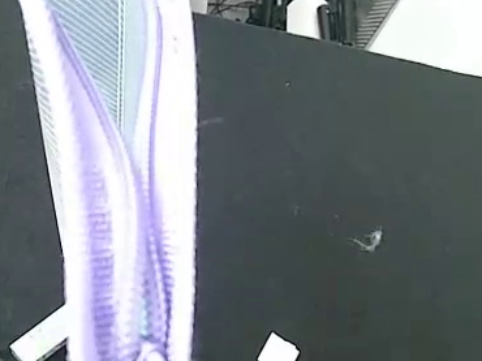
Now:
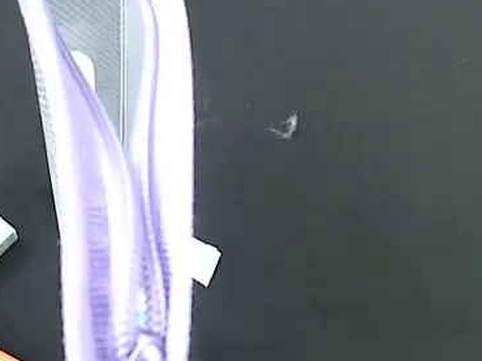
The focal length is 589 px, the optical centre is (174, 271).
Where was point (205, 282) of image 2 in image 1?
out of view
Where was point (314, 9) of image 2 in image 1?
[402, 140]
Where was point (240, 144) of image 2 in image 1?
[325, 251]
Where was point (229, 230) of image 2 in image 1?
[309, 331]
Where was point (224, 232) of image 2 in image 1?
[304, 332]
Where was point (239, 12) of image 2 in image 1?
[332, 134]
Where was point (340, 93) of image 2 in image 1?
[423, 217]
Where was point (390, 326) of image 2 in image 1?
out of view
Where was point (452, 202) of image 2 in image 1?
out of view
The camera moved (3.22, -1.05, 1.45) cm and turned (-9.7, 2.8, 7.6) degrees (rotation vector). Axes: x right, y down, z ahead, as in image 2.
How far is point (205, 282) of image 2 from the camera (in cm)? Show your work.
Same point in image 1: out of view, so can't triangulate
Depth ≈ 34.3 cm
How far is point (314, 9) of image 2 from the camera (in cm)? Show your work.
Same point in image 1: (402, 140)
Lens distortion: small
With the camera's turn undone = (402, 140) rotated by (9.7, -2.8, -7.6) degrees = (355, 5)
Parallax in x = 355 - 314 = 41 px
Pixels from centre = 355 - 174 = 181 px
Depth = (focal length * move right - pixels from centre * move ahead) / parallax = (589 * 3.22 - 181 * 1.45) / 41 = (1896.58 - 262.45) / 41 = 1634.13 / 41 = 39.9 cm
